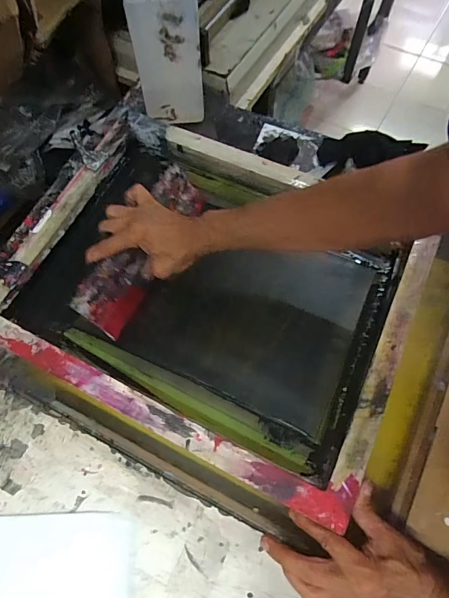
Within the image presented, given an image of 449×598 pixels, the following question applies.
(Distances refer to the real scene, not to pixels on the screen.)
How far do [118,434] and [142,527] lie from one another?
107 millimetres

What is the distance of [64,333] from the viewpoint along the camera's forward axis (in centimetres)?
50.4

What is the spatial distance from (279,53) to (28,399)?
2.562 feet

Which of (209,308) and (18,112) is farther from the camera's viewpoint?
(18,112)

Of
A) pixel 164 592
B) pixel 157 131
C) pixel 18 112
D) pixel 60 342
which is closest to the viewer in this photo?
pixel 164 592

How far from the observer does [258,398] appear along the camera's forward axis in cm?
47.4

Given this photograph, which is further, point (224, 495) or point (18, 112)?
point (18, 112)

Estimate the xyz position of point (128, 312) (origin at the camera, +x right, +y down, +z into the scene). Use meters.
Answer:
(-0.127, 0.019, 0.500)

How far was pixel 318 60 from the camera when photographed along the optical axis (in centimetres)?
143.6

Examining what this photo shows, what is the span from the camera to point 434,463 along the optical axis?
1.463 feet

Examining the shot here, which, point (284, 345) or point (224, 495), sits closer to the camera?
point (224, 495)

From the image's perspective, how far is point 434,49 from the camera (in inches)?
84.71

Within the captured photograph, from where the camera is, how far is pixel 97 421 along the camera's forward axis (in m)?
0.472

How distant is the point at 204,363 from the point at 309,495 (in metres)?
0.193

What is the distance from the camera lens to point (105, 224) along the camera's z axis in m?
0.471

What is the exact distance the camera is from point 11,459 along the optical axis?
1.476 ft

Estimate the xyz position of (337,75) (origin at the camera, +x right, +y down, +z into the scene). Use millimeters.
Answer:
(422, -842, 1483)

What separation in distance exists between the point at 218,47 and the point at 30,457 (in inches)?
29.52

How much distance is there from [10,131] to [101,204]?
0.259 metres

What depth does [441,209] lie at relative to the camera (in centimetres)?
35.8

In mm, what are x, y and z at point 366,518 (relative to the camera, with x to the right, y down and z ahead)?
(143, 222, 387)

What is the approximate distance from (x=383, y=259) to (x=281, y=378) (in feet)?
0.714

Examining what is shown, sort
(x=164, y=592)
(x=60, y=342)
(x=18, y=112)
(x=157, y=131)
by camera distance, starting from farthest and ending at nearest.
1. (x=18, y=112)
2. (x=157, y=131)
3. (x=60, y=342)
4. (x=164, y=592)
